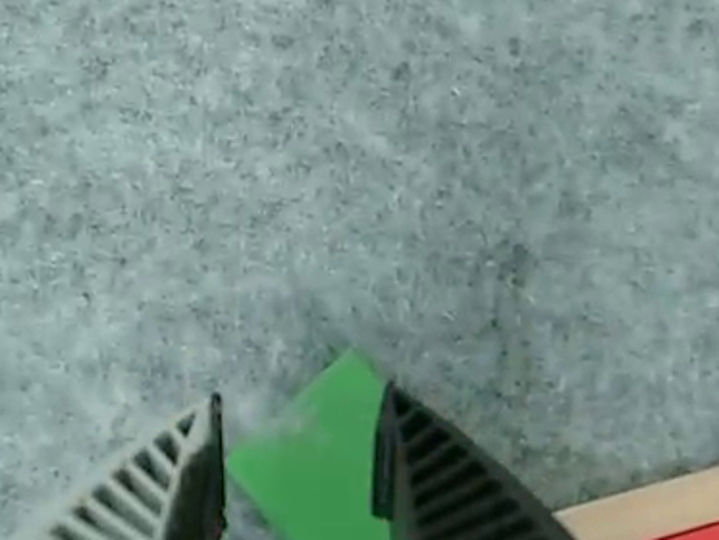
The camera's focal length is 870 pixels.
1. Ranking pixel (525, 423) and pixel (160, 458) by distance from the camera, which comes out farther?
(a) pixel (160, 458)
(b) pixel (525, 423)
b
2. How far does pixel (438, 342) lie from the point of view of this shot?
(a) 34 centimeters
(b) 61 centimeters
(c) 19 centimeters
(d) 11 centimeters
c
3. Identify the one closer to the camera: pixel (461, 465) or pixel (191, 45).
(a) pixel (191, 45)
(b) pixel (461, 465)
b
4. Let me check the distance from pixel (76, 384) to pixel (191, 45).
(a) 4 centimeters
(b) 2 centimeters
(c) 8 centimeters
c
5. Work out how far pixel (178, 188) is from the camera's viewpoint.
(a) 32 centimeters
(b) 89 centimeters
(c) 53 centimeters
(d) 19 centimeters
d
